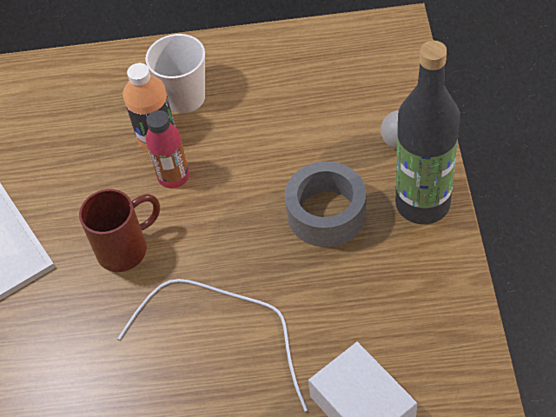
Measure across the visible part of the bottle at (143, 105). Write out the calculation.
Actual span ≈ 5.7 cm
Edges: (128, 110), (167, 98)
Apparent span = √((167 - 128)² + (110 - 98)²) = 41 px
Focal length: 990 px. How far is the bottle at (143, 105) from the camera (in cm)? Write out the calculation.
Depth = focal length × actual span / apparent span = 990 × 5.7 / 41 = 137.6 cm
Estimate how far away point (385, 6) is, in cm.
246.5
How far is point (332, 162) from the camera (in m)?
1.365
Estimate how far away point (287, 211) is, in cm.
133.5
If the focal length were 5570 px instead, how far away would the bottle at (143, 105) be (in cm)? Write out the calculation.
Depth = focal length × actual span / apparent span = 5570 × 5.7 / 41 = 774.4 cm
